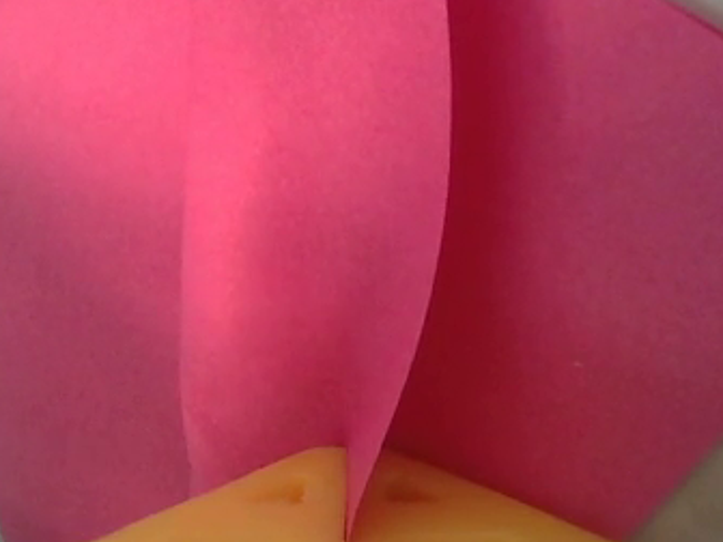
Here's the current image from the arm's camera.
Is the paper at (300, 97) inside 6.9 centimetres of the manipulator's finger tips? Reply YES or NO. YES
